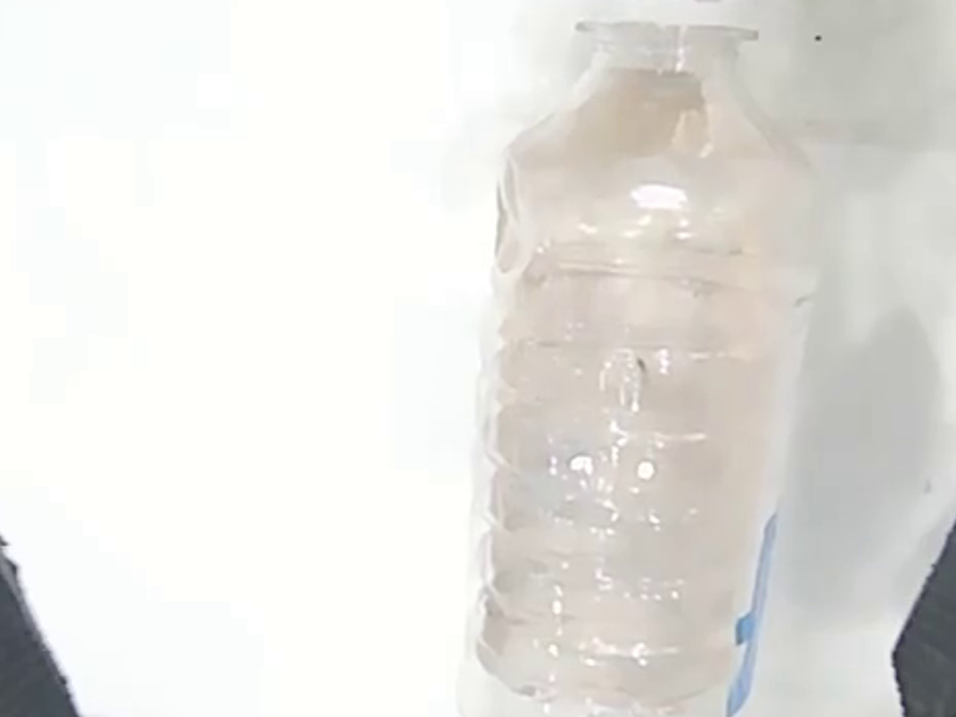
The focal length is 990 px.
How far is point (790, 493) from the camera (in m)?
0.24
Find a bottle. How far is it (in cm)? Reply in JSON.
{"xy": [654, 213], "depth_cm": 17.1}
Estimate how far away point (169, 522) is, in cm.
26.9
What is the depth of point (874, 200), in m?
0.21
